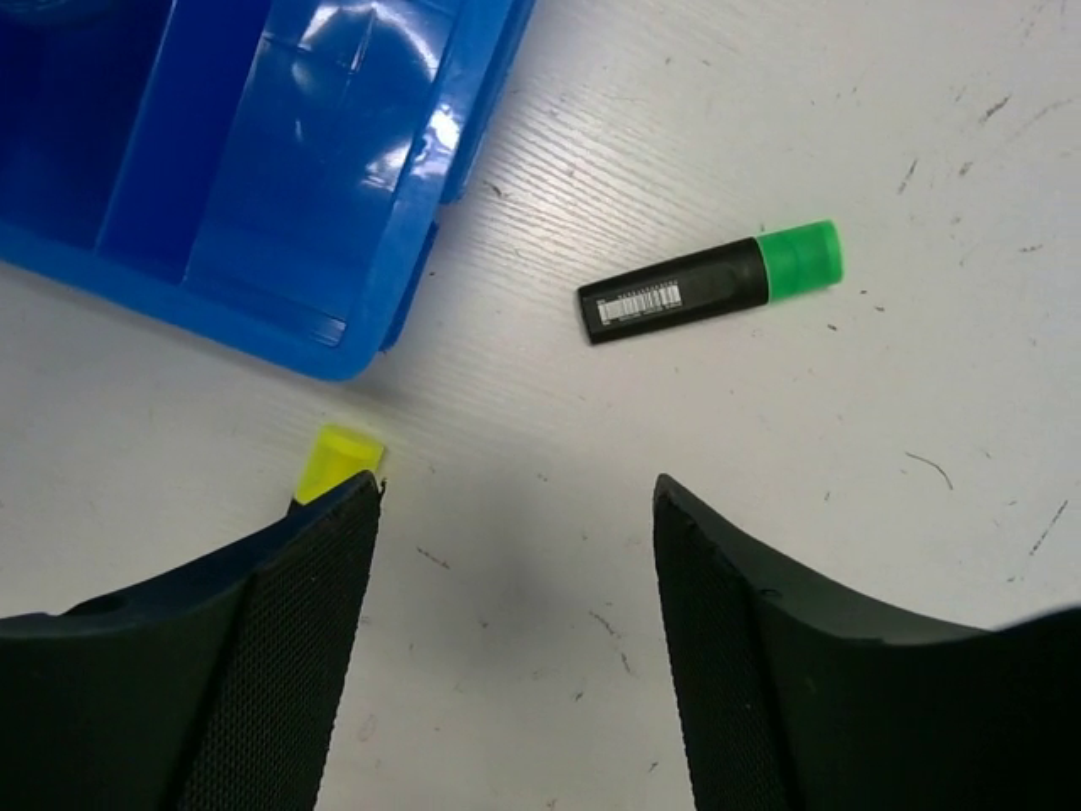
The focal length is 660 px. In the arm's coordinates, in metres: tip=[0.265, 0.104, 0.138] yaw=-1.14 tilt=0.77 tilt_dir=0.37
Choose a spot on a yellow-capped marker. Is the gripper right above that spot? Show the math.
Yellow-capped marker: at (343, 451)
Going straight down, the gripper lands at: (508, 419)
Error right in the picture ≈ -0.065 m
Error up in the picture ≈ -0.011 m
Picture right, in the arm's axes = (cos(yaw), sin(yaw)) = (cos(-1.14), sin(-1.14)) = (0.418, -0.909)
Picture up, in the arm's axes = (-sin(yaw), cos(yaw)) = (0.909, 0.418)
Move = error right * picture right + error up * picture up = -0.065 * (0.418, -0.909) + (-0.011) * (0.909, 0.418) = (-0.037, 0.054) m
New position = tip + move = (0.265, 0.104) + (-0.037, 0.054) = (0.228, 0.158) m
Length of the move = sqrt((-0.037)^2 + 0.054^2) = 0.065 m
Lined up (within 0.02 m)? 0.065 >= 0.02, so no
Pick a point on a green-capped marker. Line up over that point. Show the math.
Green-capped marker: at (745, 274)
Going straight down, the gripper lands at: (508, 419)
Error right in the picture ≈ 0.092 m
Error up in the picture ≈ 0.059 m
Picture right, in the arm's axes = (cos(yaw), sin(yaw)) = (cos(-1.14), sin(-1.14)) = (0.418, -0.909)
Picture up, in the arm's axes = (-sin(yaw), cos(yaw)) = (0.909, 0.418)
Move = error right * picture right + error up * picture up = 0.092 * (0.418, -0.909) + 0.059 * (0.909, 0.418) = (0.092, -0.059) m
New position = tip + move = (0.265, 0.104) + (0.092, -0.059) = (0.357, 0.045) m
Length of the move = sqrt(0.092^2 + (-0.059)^2) = 0.109 m
Lined up before moving (within 0.02 m)? 0.109 >= 0.02, so no
